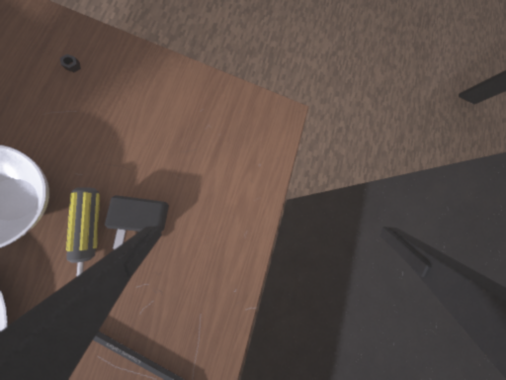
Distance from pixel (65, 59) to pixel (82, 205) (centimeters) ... 14.7cm
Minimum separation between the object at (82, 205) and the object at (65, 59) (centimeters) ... 11.9cm
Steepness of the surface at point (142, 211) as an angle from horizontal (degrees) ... 0 deg
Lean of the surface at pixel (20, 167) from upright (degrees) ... 49 deg
